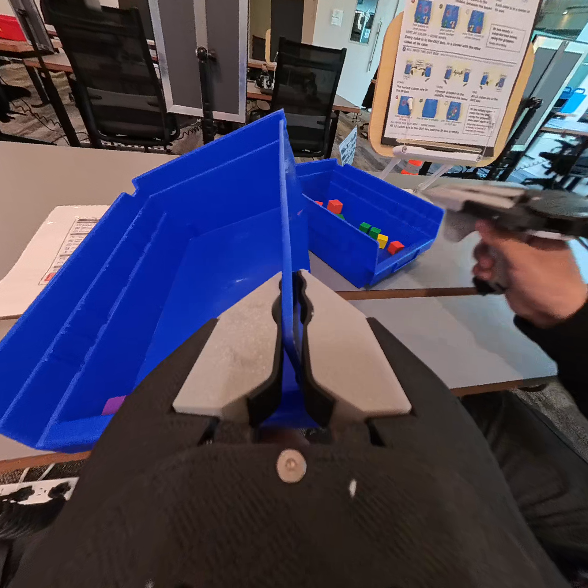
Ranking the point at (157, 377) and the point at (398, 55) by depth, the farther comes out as the point at (398, 55).
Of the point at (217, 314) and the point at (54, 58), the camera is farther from the point at (54, 58).
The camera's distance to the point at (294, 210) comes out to 0.190 m.
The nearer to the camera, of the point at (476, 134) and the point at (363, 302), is the point at (363, 302).
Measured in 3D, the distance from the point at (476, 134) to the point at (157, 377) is 0.768 m.
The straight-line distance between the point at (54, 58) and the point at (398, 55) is 2.566 m.
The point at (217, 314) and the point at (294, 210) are 0.131 m apart.
